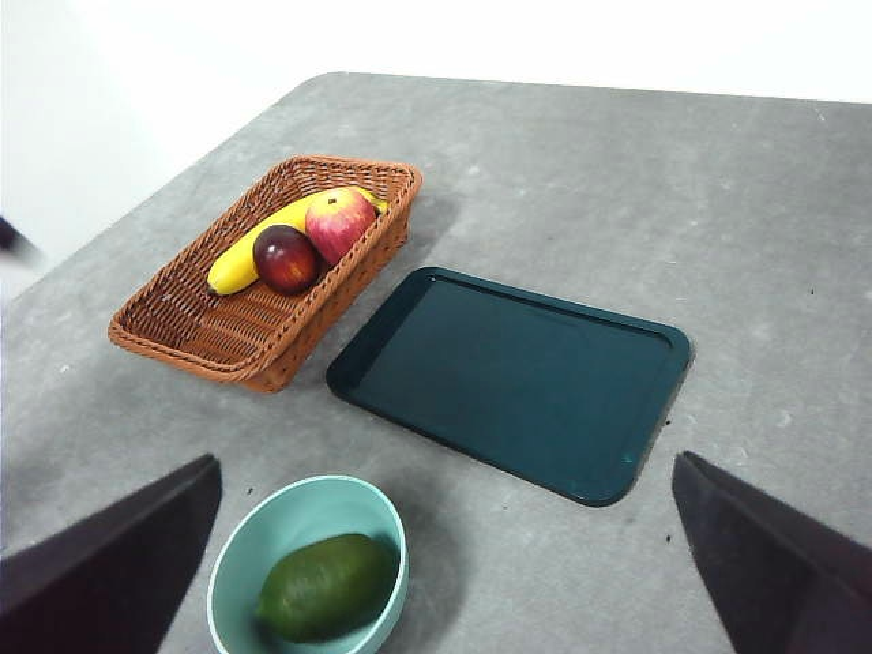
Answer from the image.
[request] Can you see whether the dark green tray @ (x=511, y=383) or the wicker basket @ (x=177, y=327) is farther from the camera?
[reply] The wicker basket.
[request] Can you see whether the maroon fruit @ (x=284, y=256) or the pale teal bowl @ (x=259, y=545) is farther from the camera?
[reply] The maroon fruit.
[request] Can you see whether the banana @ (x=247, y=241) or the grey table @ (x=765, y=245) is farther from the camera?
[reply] The banana.
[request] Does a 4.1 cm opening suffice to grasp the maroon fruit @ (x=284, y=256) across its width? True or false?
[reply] False.
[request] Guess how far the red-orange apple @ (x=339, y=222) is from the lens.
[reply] 57.1 cm.
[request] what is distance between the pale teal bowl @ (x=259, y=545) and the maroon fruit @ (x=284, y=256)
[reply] 27.5 cm.
